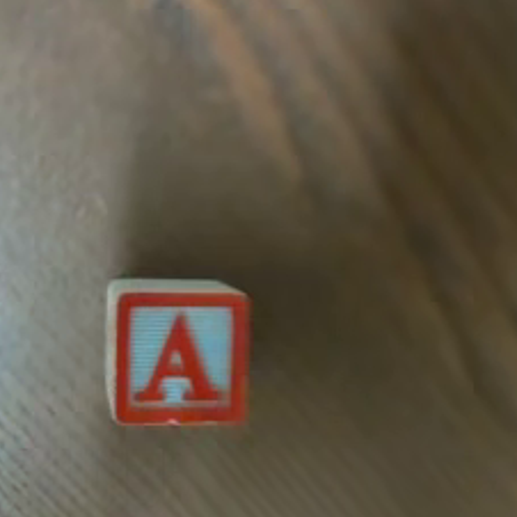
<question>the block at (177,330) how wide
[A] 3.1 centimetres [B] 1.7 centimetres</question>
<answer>[A]</answer>
